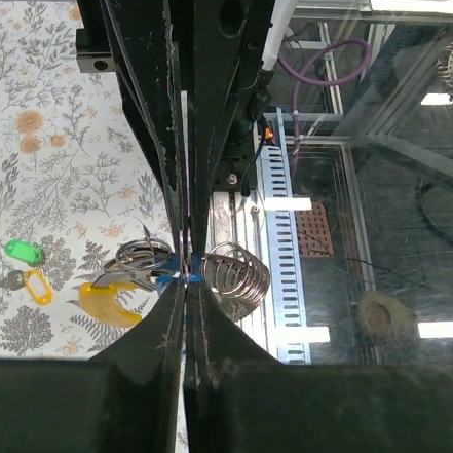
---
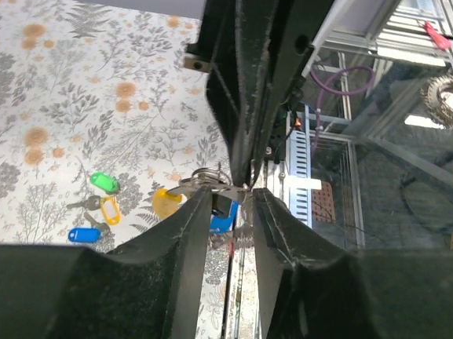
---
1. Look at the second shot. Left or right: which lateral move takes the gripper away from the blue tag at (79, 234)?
right
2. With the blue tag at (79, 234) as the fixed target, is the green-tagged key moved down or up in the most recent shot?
down
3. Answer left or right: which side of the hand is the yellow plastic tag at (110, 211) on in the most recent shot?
left
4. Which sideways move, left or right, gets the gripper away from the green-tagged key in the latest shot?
right
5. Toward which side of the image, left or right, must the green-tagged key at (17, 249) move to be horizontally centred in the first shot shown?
right
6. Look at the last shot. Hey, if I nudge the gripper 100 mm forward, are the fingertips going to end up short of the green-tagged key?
Yes.
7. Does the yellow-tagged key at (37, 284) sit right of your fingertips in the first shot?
No.
